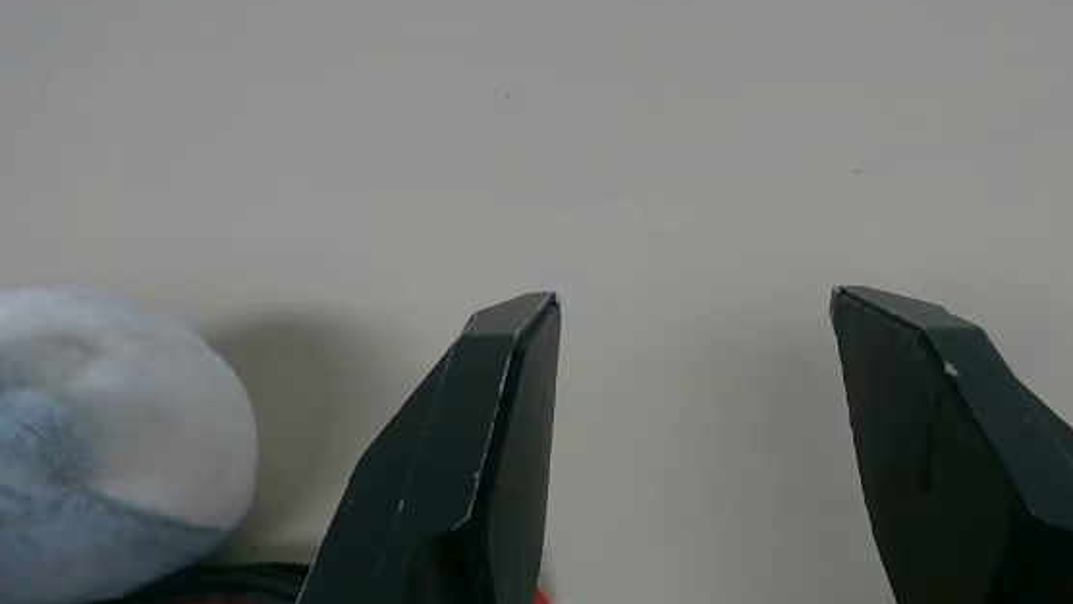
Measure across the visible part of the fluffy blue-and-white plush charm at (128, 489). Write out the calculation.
Real size ~ 6.2 cm
Edges: (128, 305), (128, 591)
Size in the image = 591 - 305 = 286 px
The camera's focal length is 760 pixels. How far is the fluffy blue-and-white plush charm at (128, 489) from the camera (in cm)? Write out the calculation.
Distance from the camera = focal length * real size / size in the image = 760 * 6.2 / 286 = 16.5 cm
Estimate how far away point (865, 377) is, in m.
0.090
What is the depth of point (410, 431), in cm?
6.7
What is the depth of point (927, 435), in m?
0.074
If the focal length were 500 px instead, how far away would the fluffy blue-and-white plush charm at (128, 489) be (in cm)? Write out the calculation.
Distance from the camera = focal length * real size / size in the image = 500 * 6.2 / 286 = 10.8 cm
